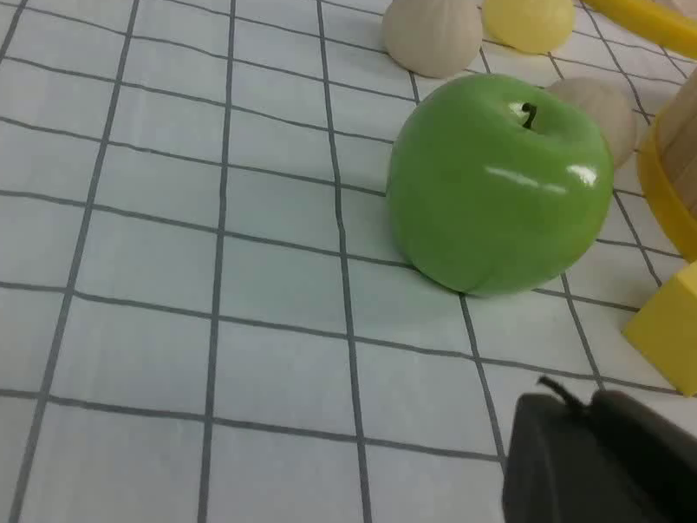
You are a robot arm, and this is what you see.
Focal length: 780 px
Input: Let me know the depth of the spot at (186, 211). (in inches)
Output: 11.4 in.
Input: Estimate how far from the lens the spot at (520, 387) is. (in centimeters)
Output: 28.5 cm.
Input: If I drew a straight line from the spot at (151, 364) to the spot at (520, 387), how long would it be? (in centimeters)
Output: 13.1 cm.
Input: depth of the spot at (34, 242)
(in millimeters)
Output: 256 mm.
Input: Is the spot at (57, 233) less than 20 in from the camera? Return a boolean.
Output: True
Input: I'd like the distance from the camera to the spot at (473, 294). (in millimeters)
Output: 303 mm.
